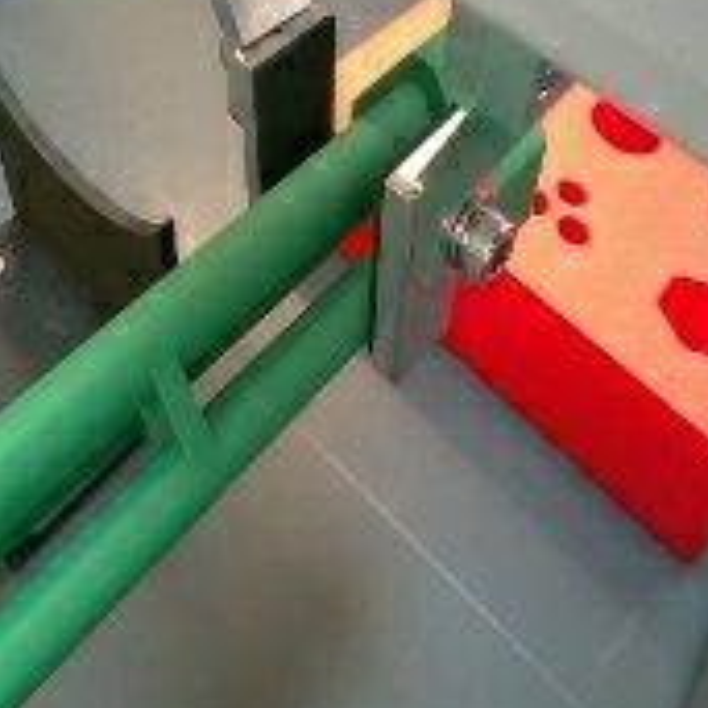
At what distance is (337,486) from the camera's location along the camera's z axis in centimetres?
26.6

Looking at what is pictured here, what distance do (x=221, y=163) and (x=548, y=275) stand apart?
0.605 feet

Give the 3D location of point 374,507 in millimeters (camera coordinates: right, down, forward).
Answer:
(8, 47, 264)

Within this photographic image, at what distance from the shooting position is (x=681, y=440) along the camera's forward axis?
9.72 inches

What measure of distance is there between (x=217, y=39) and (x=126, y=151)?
100 mm

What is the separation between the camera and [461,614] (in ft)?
0.804

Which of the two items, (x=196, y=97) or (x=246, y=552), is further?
(x=196, y=97)

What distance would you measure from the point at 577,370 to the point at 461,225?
0.525 feet

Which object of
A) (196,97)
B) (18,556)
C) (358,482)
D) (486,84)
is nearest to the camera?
(486,84)

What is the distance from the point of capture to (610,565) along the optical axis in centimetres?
26.4

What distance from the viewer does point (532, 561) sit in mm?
261

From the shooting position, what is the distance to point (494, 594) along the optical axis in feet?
0.824

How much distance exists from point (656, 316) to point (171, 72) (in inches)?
11.47

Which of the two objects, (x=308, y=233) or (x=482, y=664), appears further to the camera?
(x=482, y=664)

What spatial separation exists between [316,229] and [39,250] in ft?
0.722

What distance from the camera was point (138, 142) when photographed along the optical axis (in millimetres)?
360

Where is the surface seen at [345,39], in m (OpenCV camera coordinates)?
(-0.006, -0.156, 0.436)

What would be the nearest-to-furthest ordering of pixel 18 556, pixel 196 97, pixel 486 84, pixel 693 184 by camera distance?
1. pixel 486 84
2. pixel 18 556
3. pixel 693 184
4. pixel 196 97

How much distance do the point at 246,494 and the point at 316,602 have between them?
4.5 centimetres

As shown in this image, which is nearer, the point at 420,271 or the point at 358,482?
the point at 420,271

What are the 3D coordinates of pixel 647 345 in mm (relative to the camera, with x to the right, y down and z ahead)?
(114, -2, 257)

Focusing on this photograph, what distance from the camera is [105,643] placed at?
22.2 centimetres

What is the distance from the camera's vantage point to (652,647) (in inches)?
9.79
